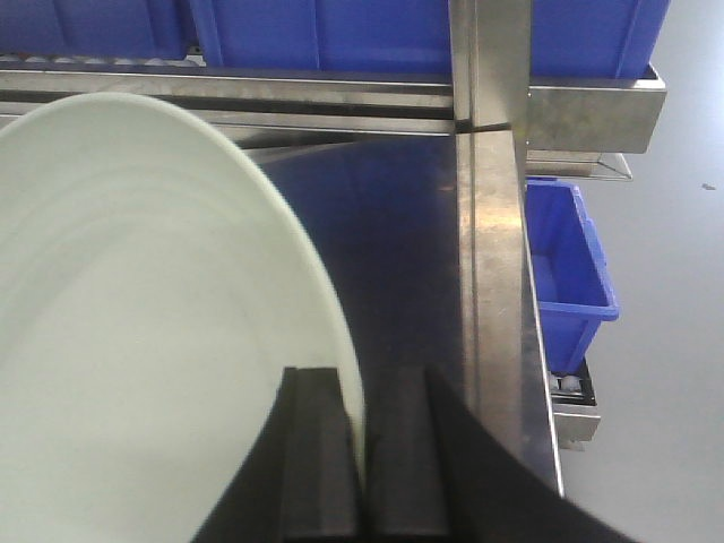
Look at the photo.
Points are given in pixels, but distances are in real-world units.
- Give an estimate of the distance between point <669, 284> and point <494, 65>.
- 111.6 cm
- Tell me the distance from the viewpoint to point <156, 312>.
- 16.1 cm
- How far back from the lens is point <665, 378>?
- 117.6 cm
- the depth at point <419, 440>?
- 8.9 cm
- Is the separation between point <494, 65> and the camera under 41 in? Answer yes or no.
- yes
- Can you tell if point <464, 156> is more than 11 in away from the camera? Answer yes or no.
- yes
